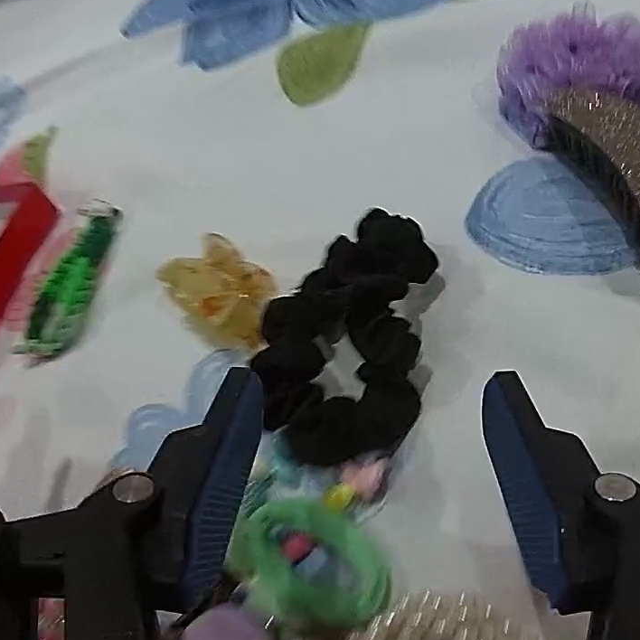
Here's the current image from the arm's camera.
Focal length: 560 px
If the arm picks up the black scrunchie and sets it down on the glittery clip, is its sideways motion in the image leftward?
Answer: no
To fix the centring error on the glittery clip, should the camera be rotated left or right?
Answer: right
